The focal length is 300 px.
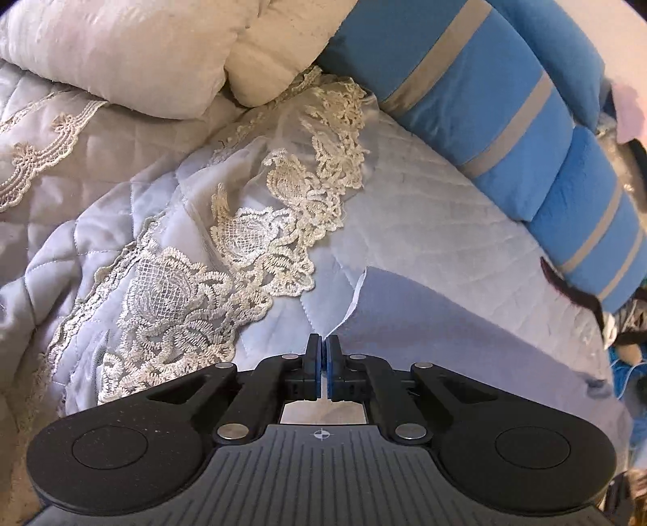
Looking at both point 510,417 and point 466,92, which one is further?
point 466,92

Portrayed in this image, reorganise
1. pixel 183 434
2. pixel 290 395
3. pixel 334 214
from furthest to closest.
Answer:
pixel 334 214 > pixel 290 395 > pixel 183 434

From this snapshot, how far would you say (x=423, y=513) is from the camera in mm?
35

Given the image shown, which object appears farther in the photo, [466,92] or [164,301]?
[466,92]

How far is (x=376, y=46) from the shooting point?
14.56 inches

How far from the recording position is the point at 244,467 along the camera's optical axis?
1.88 inches

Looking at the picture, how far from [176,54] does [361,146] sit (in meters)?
0.25

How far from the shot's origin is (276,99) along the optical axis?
0.32 metres

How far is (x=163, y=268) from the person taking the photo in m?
0.15

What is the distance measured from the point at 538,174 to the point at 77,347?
0.75 meters

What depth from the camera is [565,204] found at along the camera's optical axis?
1.706ft

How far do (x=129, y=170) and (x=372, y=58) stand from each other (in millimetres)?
400

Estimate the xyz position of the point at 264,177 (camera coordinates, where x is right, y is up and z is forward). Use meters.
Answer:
(-0.043, 0.073, 0.219)

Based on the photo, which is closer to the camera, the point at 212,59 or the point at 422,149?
the point at 212,59

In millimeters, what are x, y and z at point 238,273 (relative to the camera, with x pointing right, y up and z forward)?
(-51, 0, 181)

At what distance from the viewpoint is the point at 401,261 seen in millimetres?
283

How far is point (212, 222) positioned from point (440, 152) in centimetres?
48.3

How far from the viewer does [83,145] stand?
158 mm

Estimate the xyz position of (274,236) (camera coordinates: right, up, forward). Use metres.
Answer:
(-0.032, 0.025, 0.207)

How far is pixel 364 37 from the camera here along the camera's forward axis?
35.8 cm

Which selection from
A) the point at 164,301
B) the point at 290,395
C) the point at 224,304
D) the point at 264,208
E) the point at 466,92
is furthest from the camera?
the point at 466,92

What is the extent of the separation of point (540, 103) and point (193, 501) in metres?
0.70

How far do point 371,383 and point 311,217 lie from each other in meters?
0.17
